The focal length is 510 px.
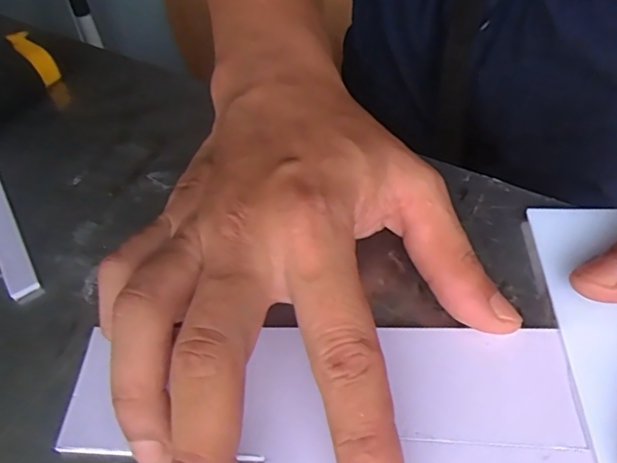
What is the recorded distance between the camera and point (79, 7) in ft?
4.034

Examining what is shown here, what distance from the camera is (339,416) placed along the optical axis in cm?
14.1

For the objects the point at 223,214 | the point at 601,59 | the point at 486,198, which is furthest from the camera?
the point at 601,59

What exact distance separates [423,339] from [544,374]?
39mm

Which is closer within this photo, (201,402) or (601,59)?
(201,402)

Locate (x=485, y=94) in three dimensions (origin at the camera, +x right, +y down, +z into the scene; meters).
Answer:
(0.162, -0.126, 0.467)

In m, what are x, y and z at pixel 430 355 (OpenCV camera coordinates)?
(0.041, 0.042, 0.171)

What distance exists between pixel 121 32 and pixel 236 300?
1330mm

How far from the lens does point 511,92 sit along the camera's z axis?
1.516ft

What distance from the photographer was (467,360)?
0.170 metres

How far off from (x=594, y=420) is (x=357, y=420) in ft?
0.245

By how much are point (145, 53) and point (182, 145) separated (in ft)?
4.175

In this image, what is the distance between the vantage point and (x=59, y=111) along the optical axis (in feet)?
0.924

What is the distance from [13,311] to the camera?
19.8 centimetres

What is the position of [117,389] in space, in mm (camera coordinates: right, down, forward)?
(-55, 46, 144)

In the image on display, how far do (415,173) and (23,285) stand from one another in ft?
0.518

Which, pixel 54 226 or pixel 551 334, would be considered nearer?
pixel 551 334

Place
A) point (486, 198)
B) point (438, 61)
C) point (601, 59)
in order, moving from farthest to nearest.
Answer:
1. point (438, 61)
2. point (601, 59)
3. point (486, 198)

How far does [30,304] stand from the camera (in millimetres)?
200

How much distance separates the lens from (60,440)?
0.159 metres

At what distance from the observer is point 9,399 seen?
0.573 feet

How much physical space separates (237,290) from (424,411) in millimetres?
70

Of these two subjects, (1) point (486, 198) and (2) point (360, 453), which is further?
(1) point (486, 198)
